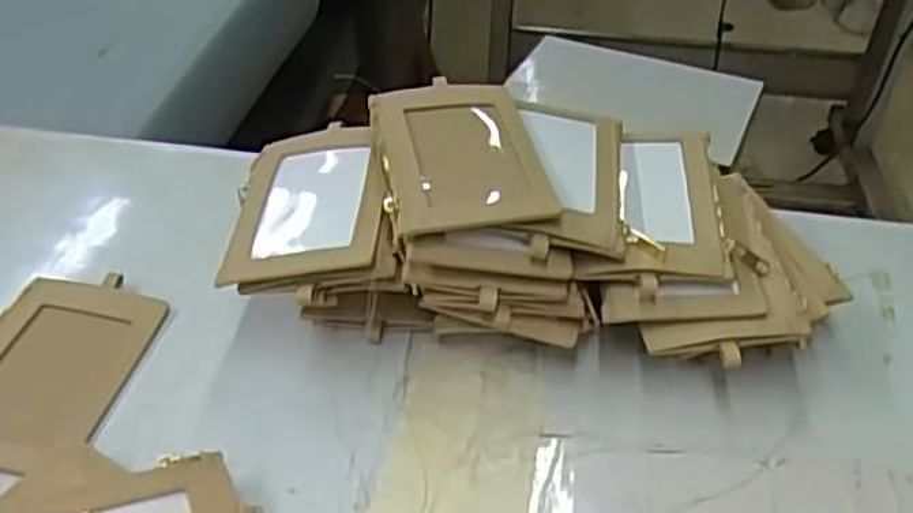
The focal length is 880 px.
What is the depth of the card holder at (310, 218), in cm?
42.8
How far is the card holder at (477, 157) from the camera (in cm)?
42.3
